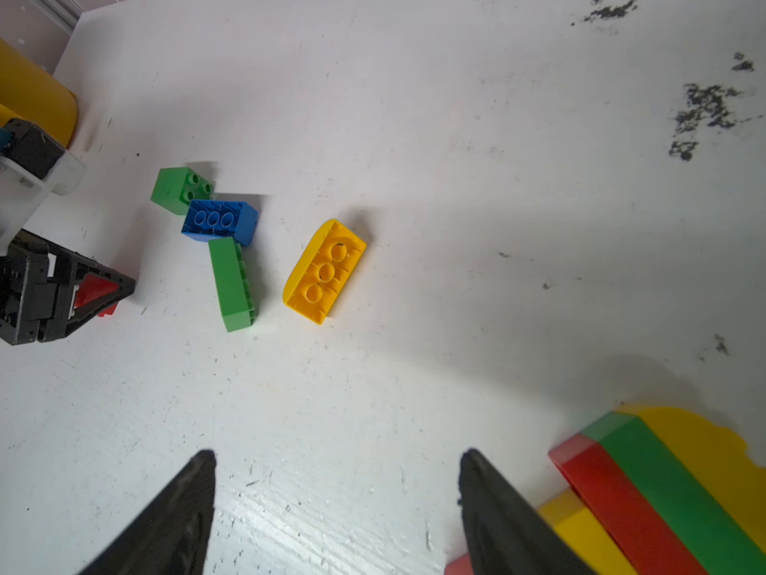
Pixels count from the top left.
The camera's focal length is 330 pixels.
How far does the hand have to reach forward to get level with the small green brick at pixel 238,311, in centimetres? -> Close to 14.1 cm.
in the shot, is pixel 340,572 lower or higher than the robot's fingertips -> In the shot, pixel 340,572 appears lower than the robot's fingertips.
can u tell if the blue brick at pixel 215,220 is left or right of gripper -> Left, as far as I can tell.
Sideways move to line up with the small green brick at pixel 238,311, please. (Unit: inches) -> Around 2.9 in to the left.
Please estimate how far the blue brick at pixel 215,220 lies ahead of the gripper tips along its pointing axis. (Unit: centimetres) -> It's 22.3 cm.
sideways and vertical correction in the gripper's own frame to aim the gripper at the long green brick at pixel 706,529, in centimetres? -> Go 14.0 cm to the right and 4.7 cm down.
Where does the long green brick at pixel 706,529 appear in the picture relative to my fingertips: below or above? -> In the picture, the long green brick at pixel 706,529 is below the fingertips.
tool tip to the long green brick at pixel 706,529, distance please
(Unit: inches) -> The gap is 5.8 in.
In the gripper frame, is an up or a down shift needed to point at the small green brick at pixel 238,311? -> It's down.
